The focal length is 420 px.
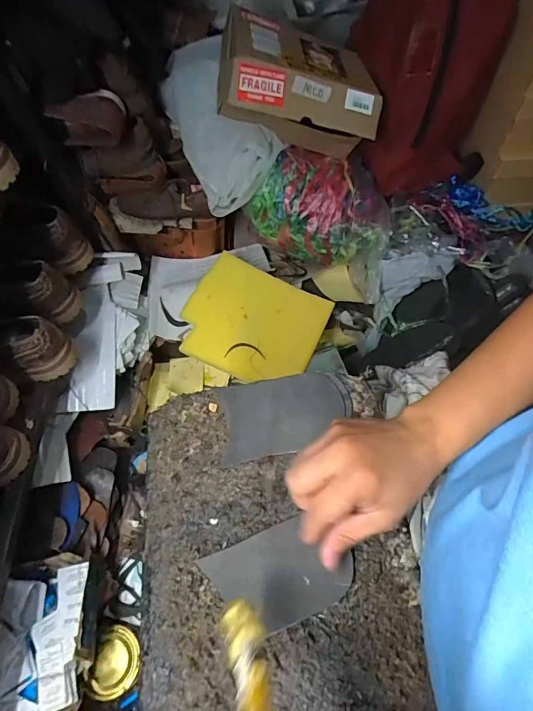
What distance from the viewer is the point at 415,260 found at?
86.3cm

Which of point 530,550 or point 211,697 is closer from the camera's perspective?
point 530,550

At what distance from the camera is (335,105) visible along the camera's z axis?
67.7cm

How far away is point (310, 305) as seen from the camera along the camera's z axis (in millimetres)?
864

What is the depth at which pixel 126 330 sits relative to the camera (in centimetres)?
82.7

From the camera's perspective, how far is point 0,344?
0.632m

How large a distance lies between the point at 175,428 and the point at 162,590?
0.151m

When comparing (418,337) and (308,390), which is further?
(418,337)

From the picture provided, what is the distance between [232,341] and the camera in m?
0.830

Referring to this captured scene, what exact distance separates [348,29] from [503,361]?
2.616 feet

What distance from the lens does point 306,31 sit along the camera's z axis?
2.409ft

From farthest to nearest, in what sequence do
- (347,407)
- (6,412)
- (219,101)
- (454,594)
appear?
(219,101)
(6,412)
(347,407)
(454,594)

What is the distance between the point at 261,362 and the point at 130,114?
0.493m

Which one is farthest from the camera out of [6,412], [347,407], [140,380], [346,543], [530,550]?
[140,380]

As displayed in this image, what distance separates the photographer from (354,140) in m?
0.745

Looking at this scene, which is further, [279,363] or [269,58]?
[279,363]

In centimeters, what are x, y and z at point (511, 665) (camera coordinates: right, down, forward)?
(13.8, 17.5, 23.8)

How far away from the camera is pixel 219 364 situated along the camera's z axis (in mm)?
814

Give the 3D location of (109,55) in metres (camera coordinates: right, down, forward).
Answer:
(-0.256, -0.488, 0.674)

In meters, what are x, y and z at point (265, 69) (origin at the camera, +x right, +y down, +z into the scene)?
(-0.001, -0.437, 0.635)

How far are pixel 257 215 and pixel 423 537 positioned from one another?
665 mm

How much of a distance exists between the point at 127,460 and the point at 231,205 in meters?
0.561

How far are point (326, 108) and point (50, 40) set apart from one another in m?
0.412
